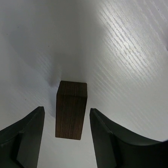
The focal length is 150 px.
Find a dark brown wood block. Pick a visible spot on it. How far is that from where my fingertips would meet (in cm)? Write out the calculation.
Where the fingertips would meet: pixel (65, 111), depth ≈ 14.9 cm
Dark brown wood block: pixel (71, 109), depth ≈ 14.4 cm
Forward = object depth − fingertip depth = 14.4 − 14.9 = -0.5 cm
Right of the fingertips ≈ 0.6 cm
Down from the fingertips ≈ -0.2 cm
Straight-line distance = √(forward² + right² + down²) = √((-0.5)² + 0.6² + (-0.2)²) = 0.8 cm
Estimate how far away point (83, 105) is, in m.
0.14
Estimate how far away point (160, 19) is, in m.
0.13
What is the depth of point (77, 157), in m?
0.23
